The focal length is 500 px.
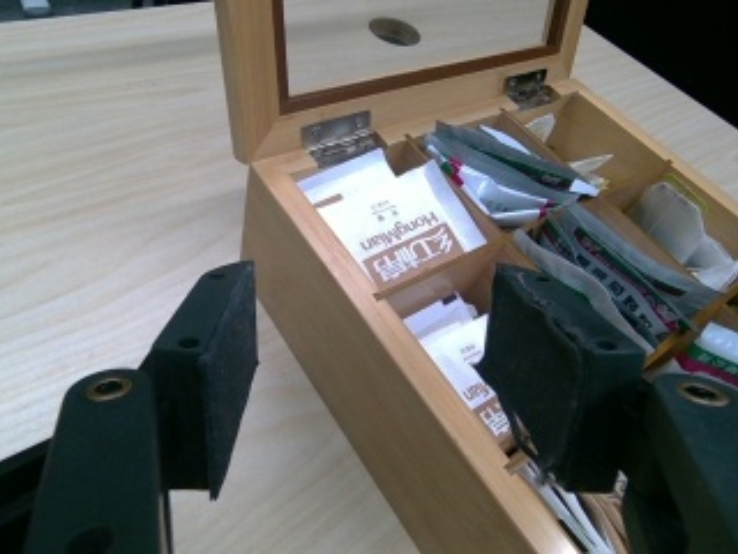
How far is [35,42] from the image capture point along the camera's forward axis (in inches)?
13.10

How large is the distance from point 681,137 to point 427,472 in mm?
434

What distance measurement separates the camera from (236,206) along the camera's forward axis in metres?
0.288

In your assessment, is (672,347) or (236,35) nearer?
(236,35)

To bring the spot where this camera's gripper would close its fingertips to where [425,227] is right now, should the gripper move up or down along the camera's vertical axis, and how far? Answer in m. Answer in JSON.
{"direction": "up", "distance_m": 0.028}

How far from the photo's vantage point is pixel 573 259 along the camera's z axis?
0.217 m

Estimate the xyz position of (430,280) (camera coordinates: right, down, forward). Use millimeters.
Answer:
(24, 1, 205)

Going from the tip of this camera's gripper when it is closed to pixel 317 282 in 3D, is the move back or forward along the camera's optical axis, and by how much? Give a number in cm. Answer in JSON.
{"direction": "forward", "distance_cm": 8.2}

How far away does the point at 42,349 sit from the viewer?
20.9 cm

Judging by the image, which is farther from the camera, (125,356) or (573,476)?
(125,356)

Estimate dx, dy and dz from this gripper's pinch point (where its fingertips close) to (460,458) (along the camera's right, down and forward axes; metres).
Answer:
(0.026, 0.049, 0.043)

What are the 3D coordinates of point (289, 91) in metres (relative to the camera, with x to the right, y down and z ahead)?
(-0.034, -0.079, 0.211)

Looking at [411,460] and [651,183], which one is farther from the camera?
[651,183]

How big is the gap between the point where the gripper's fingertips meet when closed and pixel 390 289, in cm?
7.1

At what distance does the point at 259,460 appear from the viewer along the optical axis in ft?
0.679

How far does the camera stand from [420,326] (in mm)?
207

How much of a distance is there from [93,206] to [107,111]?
0.085 m

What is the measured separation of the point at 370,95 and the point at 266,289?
0.338 feet

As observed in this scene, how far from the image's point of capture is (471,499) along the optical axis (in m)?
0.159

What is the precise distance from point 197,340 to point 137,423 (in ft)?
0.054

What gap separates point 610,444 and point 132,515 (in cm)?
6.7

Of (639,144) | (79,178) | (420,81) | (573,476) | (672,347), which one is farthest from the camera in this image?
(639,144)

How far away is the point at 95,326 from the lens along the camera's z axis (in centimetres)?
22.2

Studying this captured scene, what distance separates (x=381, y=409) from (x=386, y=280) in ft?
0.168

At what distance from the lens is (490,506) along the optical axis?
0.152m

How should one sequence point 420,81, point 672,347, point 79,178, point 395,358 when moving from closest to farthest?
point 395,358 → point 672,347 → point 420,81 → point 79,178

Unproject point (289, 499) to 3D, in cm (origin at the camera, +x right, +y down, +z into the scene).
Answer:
(-3.3, 9.1, 20.1)
